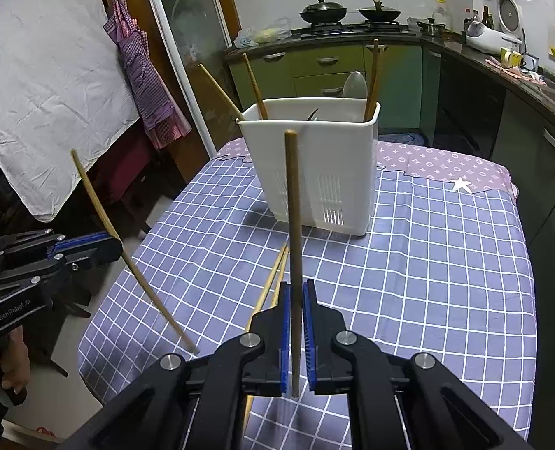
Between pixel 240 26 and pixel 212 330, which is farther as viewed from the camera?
pixel 240 26

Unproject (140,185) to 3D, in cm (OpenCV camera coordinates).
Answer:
(-82.0, -23.6, 134.2)

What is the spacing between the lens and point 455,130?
1.01 m

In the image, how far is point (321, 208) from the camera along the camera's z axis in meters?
0.30

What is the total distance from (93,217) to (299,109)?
1.65m

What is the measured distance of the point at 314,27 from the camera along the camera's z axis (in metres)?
1.33

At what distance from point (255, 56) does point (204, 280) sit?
1548mm

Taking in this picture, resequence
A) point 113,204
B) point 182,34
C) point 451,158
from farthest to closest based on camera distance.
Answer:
1. point 113,204
2. point 182,34
3. point 451,158

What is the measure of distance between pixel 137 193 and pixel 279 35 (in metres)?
1.41

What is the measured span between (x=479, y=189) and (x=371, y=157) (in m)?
0.25

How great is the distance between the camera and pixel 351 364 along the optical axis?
0.228ft

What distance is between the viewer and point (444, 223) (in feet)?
0.94

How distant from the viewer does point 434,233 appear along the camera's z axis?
0.925ft

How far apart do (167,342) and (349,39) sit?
166.2 cm

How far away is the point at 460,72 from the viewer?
0.78 metres

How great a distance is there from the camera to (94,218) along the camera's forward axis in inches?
53.67

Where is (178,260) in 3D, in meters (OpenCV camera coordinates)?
(-0.147, 0.052, 0.354)

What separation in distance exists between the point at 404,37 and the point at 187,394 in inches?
69.78

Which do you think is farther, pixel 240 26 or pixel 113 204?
pixel 240 26

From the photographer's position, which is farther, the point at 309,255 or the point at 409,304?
the point at 309,255

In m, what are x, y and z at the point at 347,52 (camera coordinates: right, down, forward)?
(0.414, -1.067, 1.256)

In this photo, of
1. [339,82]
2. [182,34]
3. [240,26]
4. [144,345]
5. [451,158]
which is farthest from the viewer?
[240,26]

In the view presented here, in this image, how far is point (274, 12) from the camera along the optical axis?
146.0cm
